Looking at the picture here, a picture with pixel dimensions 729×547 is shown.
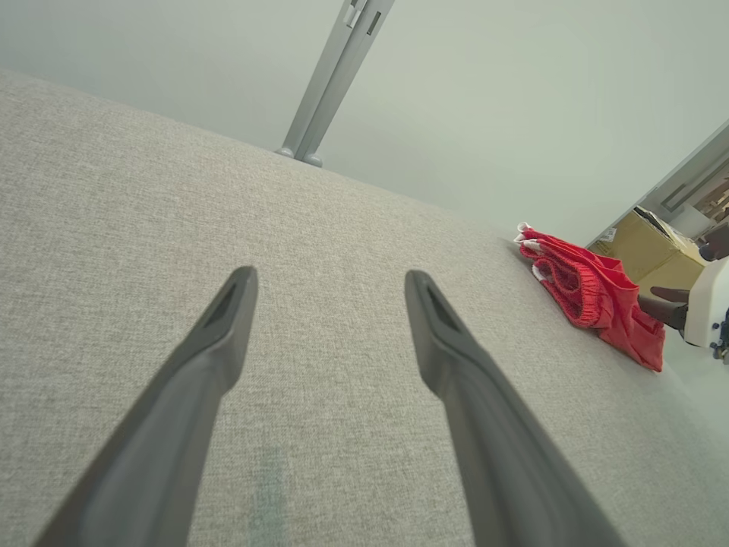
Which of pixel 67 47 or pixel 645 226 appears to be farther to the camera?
pixel 645 226

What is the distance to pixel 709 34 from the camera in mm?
699

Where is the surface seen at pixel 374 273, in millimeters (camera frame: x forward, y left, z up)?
(270, -7, 0)

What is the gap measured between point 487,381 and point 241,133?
1.930 ft

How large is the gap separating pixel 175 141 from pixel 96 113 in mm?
55

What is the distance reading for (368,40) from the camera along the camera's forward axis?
534mm

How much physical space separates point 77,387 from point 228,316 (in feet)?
0.28

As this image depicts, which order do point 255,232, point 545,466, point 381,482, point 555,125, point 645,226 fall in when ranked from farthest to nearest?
point 645,226, point 555,125, point 255,232, point 381,482, point 545,466

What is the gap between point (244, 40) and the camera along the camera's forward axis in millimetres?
463

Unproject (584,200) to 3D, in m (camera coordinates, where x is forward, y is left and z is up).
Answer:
(0.954, -0.529, 0.176)

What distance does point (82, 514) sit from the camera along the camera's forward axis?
48 millimetres

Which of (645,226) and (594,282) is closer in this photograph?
(594,282)

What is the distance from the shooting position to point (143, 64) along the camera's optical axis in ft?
1.38

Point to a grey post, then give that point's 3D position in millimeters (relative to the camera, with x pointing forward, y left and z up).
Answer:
(334, 77), at (557, 45, 300)

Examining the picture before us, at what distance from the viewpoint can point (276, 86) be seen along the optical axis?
0.53 m

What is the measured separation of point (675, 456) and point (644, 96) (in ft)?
2.39

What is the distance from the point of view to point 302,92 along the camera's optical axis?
0.56 metres

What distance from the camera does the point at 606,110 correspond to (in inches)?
30.11

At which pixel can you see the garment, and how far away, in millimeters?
(592, 304), 373 millimeters
